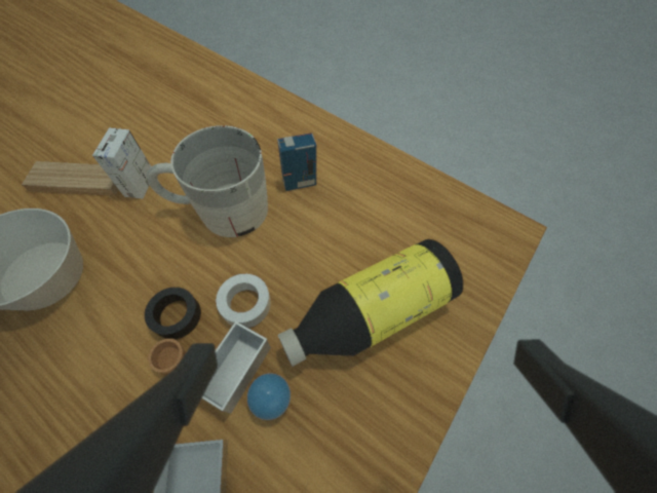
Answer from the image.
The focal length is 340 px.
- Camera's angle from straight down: 30 degrees
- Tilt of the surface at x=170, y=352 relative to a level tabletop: 1 degree
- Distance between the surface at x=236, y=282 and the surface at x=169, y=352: 89 millimeters
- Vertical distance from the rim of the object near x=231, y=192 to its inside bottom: 85 millimeters
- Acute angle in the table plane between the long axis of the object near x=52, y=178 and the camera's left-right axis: 2 degrees
